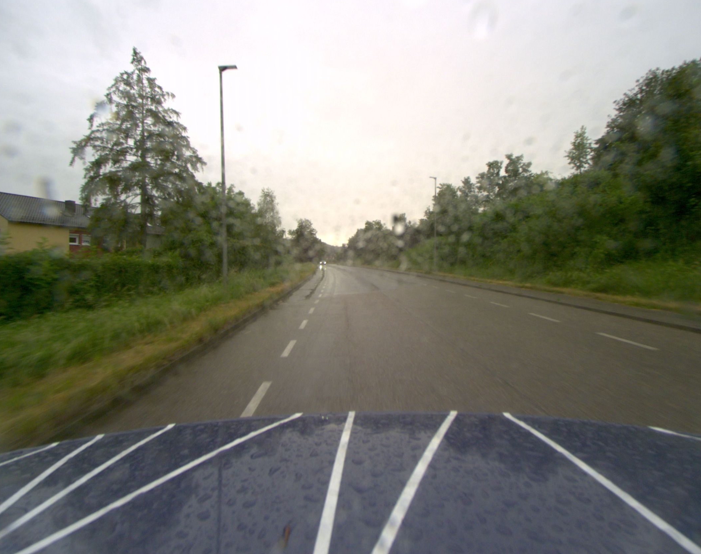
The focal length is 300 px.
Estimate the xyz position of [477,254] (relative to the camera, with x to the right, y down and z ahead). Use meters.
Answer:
(8.85, -1.62, 20.89)

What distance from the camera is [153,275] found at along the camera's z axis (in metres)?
11.5

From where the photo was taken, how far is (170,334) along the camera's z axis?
607 centimetres

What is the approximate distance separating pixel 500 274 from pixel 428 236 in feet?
116

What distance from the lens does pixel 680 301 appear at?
7.86 meters

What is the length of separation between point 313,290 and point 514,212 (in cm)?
1461

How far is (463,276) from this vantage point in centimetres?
1985

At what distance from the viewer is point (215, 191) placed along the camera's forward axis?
42020 millimetres

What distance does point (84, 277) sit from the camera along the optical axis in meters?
8.54

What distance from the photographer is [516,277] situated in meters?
15.6

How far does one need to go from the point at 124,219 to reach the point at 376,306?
1328 centimetres

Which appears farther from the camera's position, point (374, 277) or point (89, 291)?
point (374, 277)

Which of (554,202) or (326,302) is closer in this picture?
(326,302)

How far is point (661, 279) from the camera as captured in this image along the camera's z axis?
907 cm

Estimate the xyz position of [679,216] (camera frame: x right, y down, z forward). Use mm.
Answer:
(11916, -2181, 10701)

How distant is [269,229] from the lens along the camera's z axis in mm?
34085

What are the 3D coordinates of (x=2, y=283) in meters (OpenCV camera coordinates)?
(-7.48, 0.13, 6.54)

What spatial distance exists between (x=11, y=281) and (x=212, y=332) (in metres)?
4.94

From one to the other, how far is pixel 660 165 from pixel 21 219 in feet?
146

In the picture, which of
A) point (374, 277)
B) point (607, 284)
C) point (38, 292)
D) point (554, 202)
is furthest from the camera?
point (374, 277)

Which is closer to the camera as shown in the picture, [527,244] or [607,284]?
[607,284]

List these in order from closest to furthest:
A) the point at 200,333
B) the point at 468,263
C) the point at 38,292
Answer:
the point at 200,333 < the point at 38,292 < the point at 468,263

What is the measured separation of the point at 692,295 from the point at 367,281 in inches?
596
